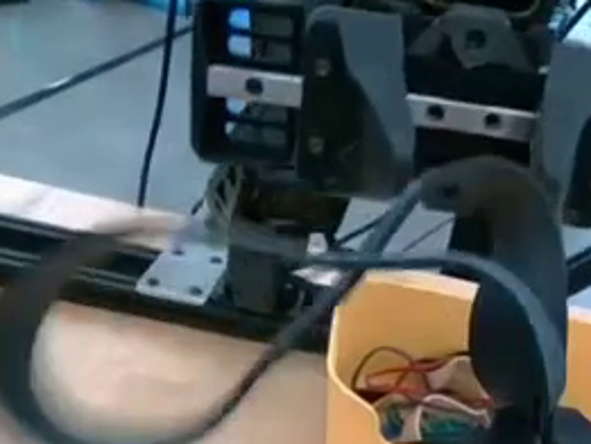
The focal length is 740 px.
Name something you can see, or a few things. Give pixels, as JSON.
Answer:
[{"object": "black rubber band", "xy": [10, 361]}]

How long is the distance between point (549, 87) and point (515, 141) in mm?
32

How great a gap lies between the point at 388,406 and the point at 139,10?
18.317ft

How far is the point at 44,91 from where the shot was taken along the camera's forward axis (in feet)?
12.12

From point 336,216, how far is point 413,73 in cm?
29.4

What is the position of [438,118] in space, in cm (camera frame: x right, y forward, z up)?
(4.9, 25.1, 3.5)

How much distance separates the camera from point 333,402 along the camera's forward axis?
40.3 cm

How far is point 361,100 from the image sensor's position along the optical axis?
0.22 m

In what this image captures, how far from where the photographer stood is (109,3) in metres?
5.72

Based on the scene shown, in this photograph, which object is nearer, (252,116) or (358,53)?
(358,53)

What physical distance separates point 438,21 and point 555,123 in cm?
6.8

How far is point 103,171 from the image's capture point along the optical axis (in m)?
2.98

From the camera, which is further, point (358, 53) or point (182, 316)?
point (182, 316)

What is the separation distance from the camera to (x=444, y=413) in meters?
0.45

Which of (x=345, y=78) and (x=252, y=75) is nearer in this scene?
(x=345, y=78)

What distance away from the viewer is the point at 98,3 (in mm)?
5646

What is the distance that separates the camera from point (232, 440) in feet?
1.50

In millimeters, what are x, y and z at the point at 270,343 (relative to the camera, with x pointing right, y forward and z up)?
(-17, 558, -90)
